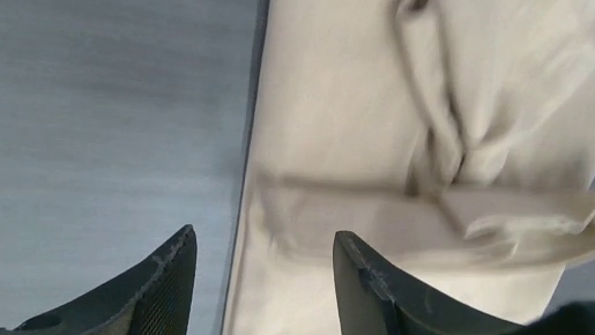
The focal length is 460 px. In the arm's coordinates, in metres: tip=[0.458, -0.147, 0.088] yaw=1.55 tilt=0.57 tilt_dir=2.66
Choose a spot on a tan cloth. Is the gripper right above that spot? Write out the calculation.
Tan cloth: pixel (455, 58)
Spot straight below the gripper: (229, 166)
Offset right in the picture: about 0.095 m
Offset up in the picture: about 0.050 m
Picture right, in the arm's axes = (cos(yaw), sin(yaw)) = (cos(1.55), sin(1.55)) = (0.021, 1.000)
Picture up, in the arm's axes = (-sin(yaw), cos(yaw)) = (-1.000, 0.021)
Move = offset right * picture right + offset up * picture up = 0.095 * (0.021, 1.000) + 0.050 * (-1.000, 0.021) = (-0.048, 0.096) m
New position = tip + move = (0.458, -0.147) + (-0.048, 0.096) = (0.410, -0.051) m
Distance to move = sqrt((-0.048)^2 + 0.096^2) = 0.107 m
Lined up (within 0.02 m)? 0.107 >= 0.02, so no
